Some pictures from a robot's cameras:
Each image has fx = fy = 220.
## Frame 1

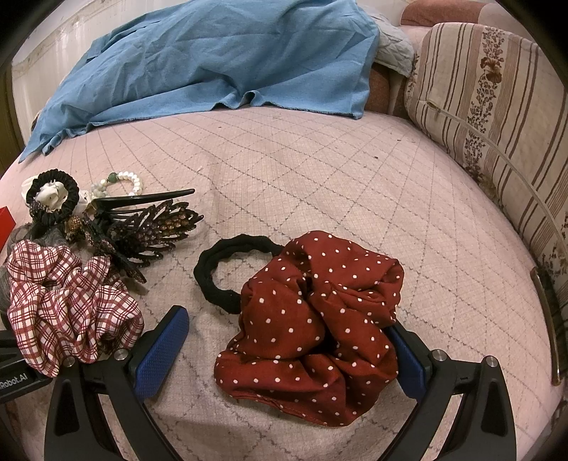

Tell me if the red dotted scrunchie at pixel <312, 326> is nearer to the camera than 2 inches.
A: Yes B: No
B
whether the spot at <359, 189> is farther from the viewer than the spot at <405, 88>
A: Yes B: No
B
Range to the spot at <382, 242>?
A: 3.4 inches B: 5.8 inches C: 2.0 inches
B
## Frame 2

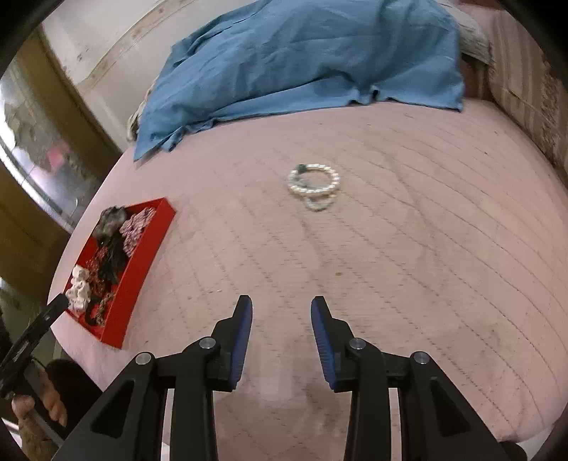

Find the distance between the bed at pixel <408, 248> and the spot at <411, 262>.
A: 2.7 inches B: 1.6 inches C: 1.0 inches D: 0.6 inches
D
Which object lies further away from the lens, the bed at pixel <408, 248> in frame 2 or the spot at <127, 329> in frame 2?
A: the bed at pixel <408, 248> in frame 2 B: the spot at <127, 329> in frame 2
B
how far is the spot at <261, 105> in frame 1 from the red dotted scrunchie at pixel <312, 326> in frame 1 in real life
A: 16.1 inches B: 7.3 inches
A
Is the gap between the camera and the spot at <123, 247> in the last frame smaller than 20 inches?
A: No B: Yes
B
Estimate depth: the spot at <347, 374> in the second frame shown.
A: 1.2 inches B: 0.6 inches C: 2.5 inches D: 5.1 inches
C
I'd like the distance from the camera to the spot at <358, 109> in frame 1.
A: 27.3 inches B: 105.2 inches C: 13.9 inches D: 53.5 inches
C
